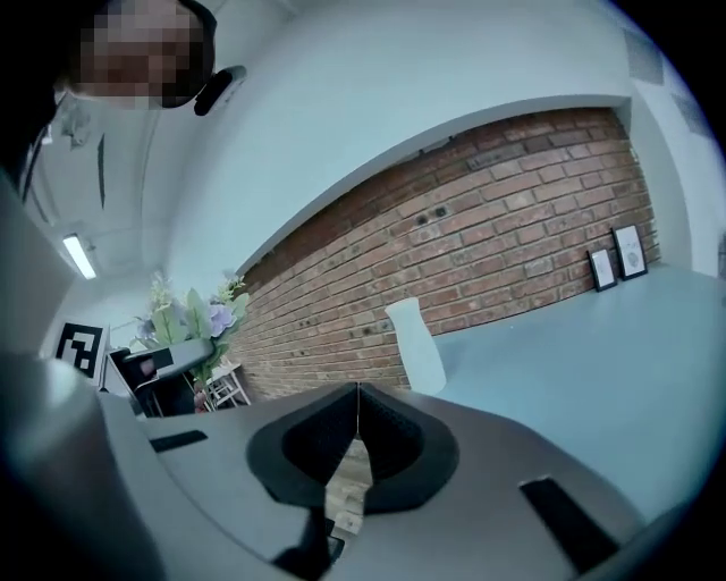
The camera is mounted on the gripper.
How far from the brick wall at column 488, row 238 is the white vase at column 416, row 340? Use centimeters. Leave out the unit. 45.0
Can you tell how far the surface at column 321, row 246 is from the camera? Use centimeters. Leave out the unit. 77.3
Which is closer to the camera if you compare the brick wall at column 488, row 238 and the white vase at column 416, row 340? white vase
How far away from the viewer does the surface at column 271, row 243 sit? Use centimeters. Leave out the unit. 78.8
Measure the straight-line distance from the surface at column 380, row 380 to the surface at column 271, row 243. Use centimeters. Leave out the unit. 89.2
What's the distance between the surface at column 203, row 267 and the surface at column 321, row 246? Use centimeters. Leave out the unit. 125.2
